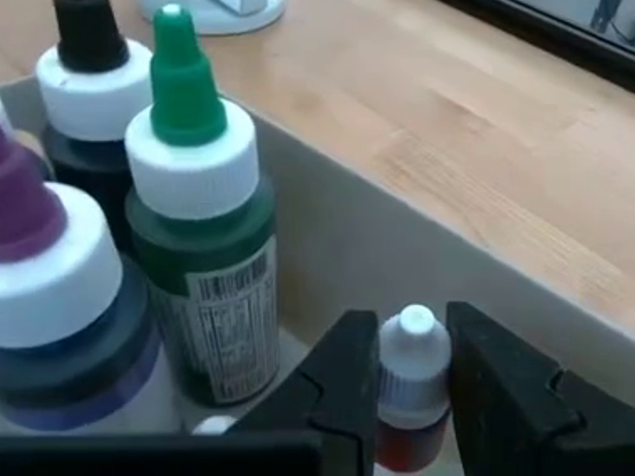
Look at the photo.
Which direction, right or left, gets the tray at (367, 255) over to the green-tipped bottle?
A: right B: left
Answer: B
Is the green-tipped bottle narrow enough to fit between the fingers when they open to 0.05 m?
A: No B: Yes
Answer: B
